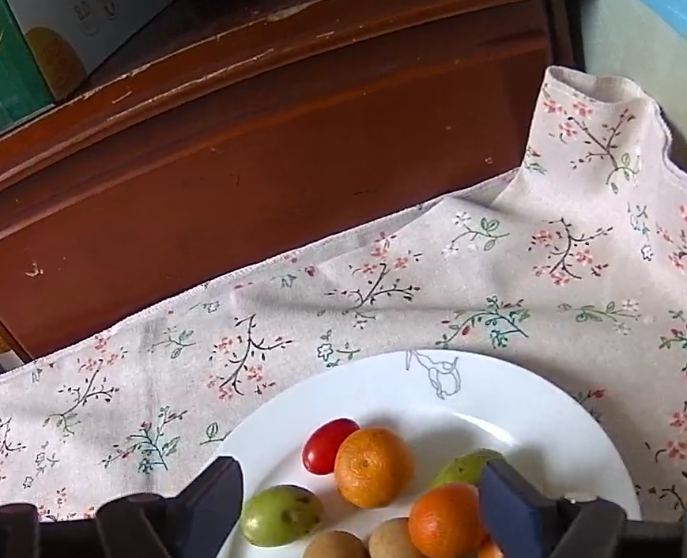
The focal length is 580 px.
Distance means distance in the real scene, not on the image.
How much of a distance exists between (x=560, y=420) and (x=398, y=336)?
10.2 centimetres

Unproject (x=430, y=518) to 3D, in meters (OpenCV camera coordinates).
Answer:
(0.030, 0.083, 0.191)

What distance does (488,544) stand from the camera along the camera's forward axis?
0.190 meters

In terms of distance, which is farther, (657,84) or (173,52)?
(173,52)

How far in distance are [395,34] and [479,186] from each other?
11.7 centimetres

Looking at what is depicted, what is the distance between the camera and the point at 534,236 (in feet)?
1.111

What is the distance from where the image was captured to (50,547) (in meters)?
0.078

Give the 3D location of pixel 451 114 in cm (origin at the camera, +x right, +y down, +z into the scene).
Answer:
(6.5, -10.1, 34.7)

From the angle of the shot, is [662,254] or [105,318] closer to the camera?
[662,254]

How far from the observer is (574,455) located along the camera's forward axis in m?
0.224

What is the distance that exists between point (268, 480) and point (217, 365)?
0.097 meters

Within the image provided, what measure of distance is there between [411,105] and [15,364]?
509mm

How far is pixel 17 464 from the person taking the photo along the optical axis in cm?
33.7

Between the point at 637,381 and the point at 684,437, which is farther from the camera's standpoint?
the point at 637,381

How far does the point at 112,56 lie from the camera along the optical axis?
1.175ft

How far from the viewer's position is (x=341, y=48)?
1.022 ft

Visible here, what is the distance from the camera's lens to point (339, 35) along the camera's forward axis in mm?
293

